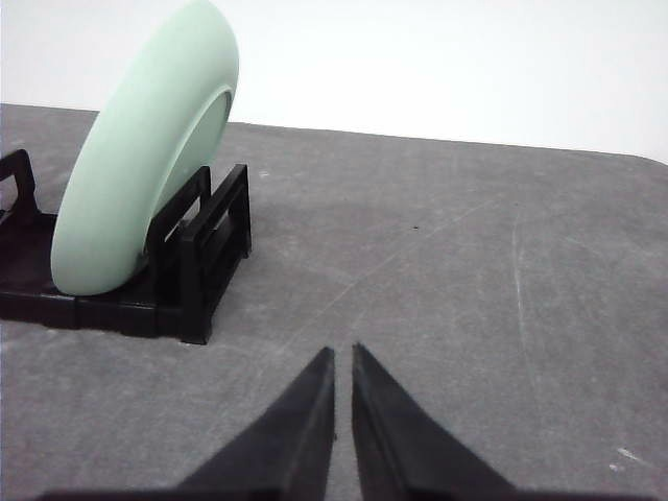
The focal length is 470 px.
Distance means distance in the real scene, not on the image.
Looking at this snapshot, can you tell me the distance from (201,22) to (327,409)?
0.229 meters

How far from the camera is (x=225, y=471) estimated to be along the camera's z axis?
7.1 centimetres

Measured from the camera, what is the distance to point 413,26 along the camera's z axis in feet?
2.131

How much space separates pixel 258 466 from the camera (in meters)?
0.072

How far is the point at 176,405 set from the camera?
262mm

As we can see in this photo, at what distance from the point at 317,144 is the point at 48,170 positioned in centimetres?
32.4

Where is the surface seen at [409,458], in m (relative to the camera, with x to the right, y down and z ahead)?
(0.010, 0.033, 0.074)

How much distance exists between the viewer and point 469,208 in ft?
1.671

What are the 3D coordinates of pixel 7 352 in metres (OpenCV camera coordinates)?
(-0.203, 0.063, 0.287)

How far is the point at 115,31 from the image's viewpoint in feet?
2.222

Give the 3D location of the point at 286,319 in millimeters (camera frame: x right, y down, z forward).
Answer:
(-40, 50, 330)

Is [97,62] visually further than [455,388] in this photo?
Yes

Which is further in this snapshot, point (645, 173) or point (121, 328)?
point (645, 173)

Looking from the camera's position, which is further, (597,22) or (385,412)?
(597,22)

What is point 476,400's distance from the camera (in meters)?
0.279

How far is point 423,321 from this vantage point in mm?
338

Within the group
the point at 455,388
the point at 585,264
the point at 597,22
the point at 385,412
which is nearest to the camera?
the point at 385,412

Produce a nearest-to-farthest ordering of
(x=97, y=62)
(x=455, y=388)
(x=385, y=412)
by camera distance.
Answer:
(x=385, y=412) < (x=455, y=388) < (x=97, y=62)

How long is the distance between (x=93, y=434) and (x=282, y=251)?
0.673 feet

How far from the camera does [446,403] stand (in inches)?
10.83

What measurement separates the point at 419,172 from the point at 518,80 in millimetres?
226

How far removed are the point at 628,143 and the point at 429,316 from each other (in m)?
0.550

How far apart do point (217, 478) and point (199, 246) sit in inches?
8.72
